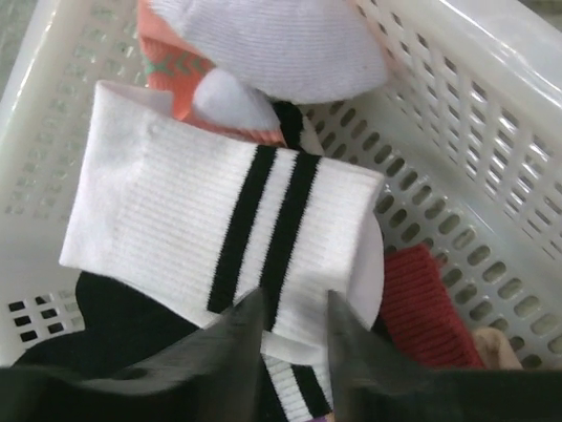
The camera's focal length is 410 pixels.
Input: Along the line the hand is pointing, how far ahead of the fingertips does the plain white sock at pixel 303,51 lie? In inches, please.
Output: Along where the gripper points, the separation between its tips and the plain white sock at pixel 303,51 is 1.6 inches.
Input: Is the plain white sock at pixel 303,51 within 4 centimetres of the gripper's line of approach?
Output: No
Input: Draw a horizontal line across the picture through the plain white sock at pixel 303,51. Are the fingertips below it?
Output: Yes.
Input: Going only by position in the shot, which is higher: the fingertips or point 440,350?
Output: The fingertips are higher in the shot.
